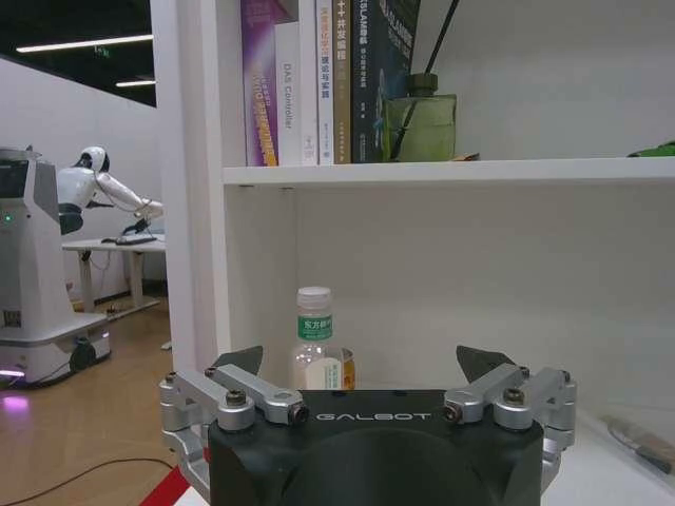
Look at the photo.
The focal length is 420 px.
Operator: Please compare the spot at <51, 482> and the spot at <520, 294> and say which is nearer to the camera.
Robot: The spot at <520, 294>
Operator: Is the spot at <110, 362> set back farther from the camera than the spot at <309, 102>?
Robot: Yes
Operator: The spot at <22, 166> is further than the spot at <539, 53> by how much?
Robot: ~169.4 cm
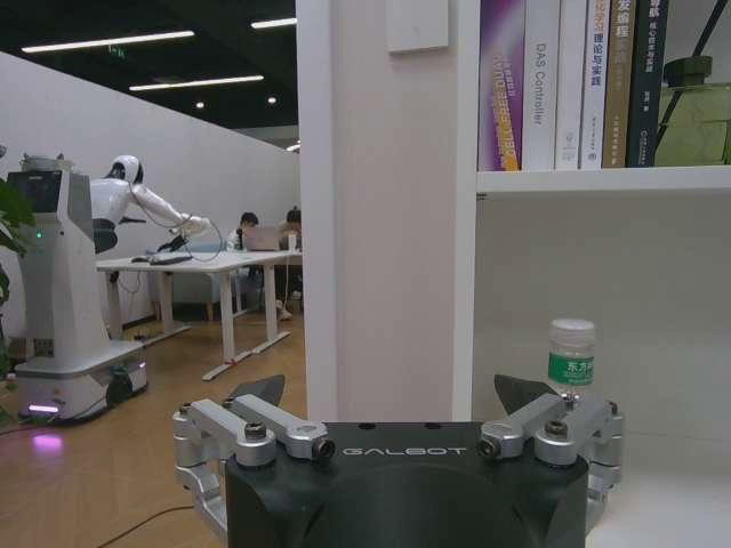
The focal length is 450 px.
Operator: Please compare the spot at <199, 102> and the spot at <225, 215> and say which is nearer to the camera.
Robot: The spot at <225, 215>
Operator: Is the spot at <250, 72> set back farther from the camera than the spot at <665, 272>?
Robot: Yes
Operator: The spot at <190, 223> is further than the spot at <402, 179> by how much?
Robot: ~212.0 cm
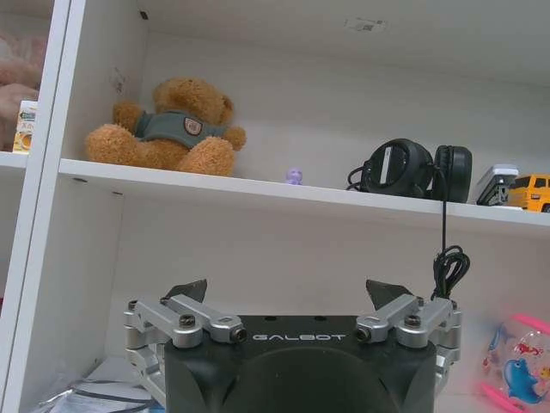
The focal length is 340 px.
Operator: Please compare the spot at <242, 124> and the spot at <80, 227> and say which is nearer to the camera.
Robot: The spot at <80, 227>
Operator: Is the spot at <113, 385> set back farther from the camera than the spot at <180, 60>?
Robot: No
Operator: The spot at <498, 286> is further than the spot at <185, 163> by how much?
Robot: ~20.5 cm
